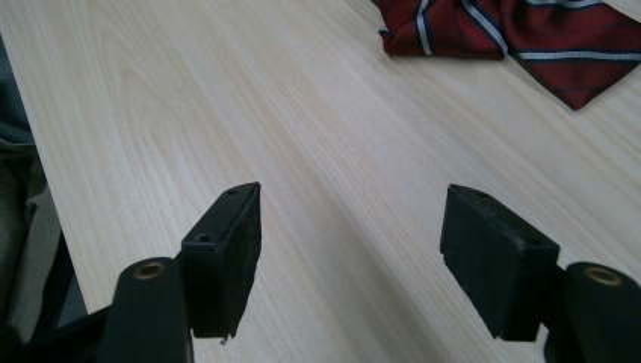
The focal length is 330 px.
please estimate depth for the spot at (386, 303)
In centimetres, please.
It's roughly 14.9 centimetres from the lens.
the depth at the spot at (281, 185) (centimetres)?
Close to 17.6 centimetres.
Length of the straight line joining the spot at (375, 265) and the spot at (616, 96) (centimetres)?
That's roughly 15.5 centimetres.
